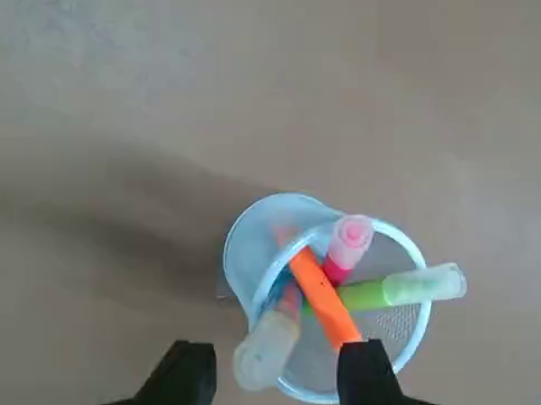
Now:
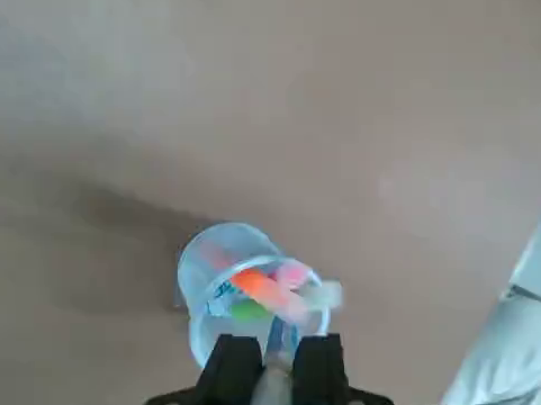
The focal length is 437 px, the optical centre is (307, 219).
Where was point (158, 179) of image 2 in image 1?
[206, 135]
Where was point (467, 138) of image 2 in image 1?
out of view
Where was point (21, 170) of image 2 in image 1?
[39, 112]
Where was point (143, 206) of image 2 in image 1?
[187, 168]
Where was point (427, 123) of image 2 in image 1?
[527, 86]
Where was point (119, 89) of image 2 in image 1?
[165, 16]
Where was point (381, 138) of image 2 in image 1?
[473, 101]
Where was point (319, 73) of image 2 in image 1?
[405, 14]
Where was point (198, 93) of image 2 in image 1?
[260, 29]
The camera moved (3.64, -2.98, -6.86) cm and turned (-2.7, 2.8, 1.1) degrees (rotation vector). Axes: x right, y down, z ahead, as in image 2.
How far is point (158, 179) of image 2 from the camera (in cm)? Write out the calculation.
Match in image 1: (206, 135)
Lens distortion: small
With the camera's turn undone = (206, 135) rotated by (2.7, -2.8, -1.1) degrees = (180, 114)
Parallax in y = 114 - 179 = -65 px
Pixels from centre = 114 - 219 = -105 px
Depth = (focal length * move down - pixels from centre * move ahead) / parallax = (437 * (-2.98) - (-105) * (-6.86)) / (-65) = (-1302.26 - 720.3) / (-65) = -2022.56 / (-65) = 31.1 cm
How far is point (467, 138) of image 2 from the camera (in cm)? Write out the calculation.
Match in image 1: out of view, so can't triangulate
Depth ≈ 41.0 cm
